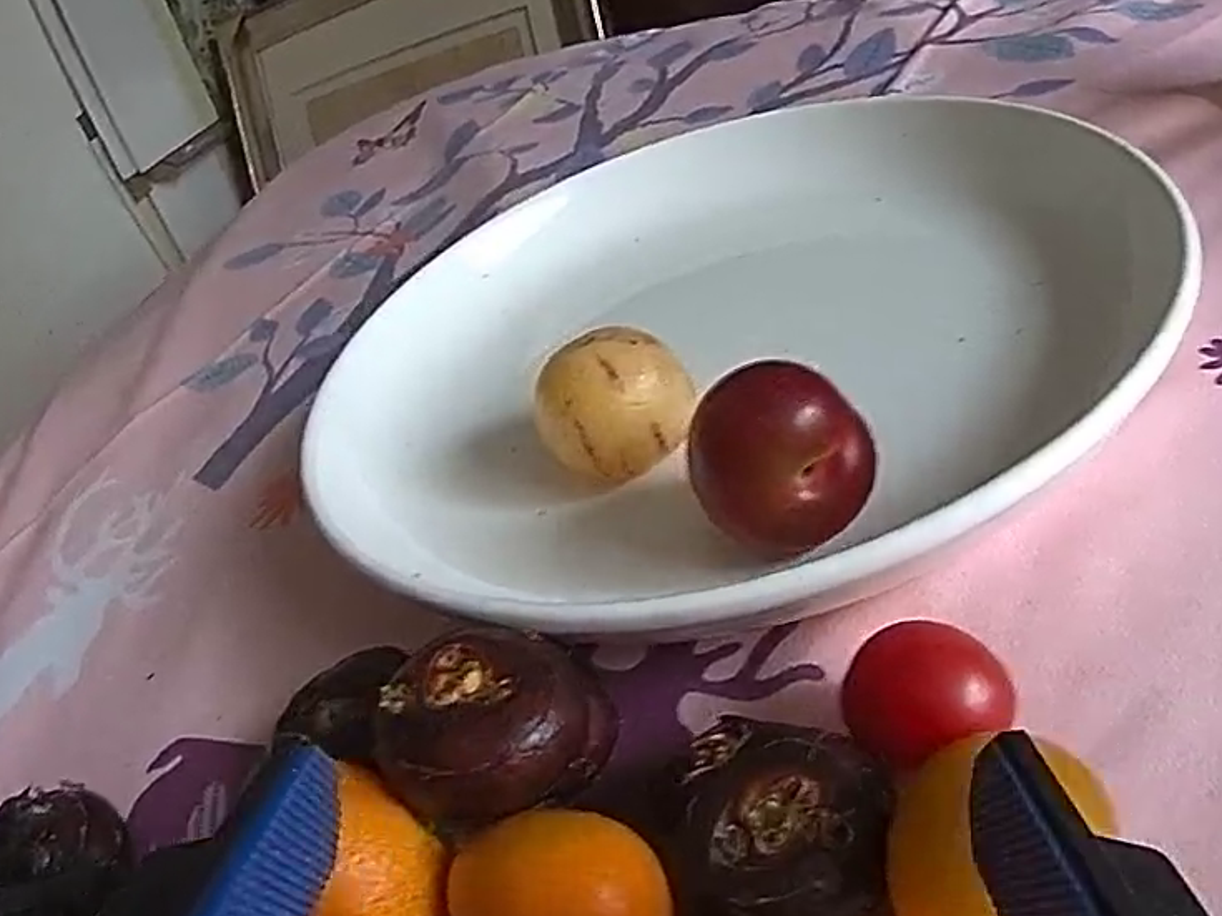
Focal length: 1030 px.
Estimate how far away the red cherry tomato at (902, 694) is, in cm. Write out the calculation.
Actual size ≈ 2.9 cm
Edge pixels: (843, 719), (994, 658)
Size in the image = √((994 - 843)² + (719 - 658)²) = 163 px
Depth = focal length · actual size / size in the image = 1030 · 2.9 / 163 = 18.3 cm
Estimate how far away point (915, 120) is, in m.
0.34
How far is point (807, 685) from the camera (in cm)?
20.8
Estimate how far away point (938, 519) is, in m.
0.18
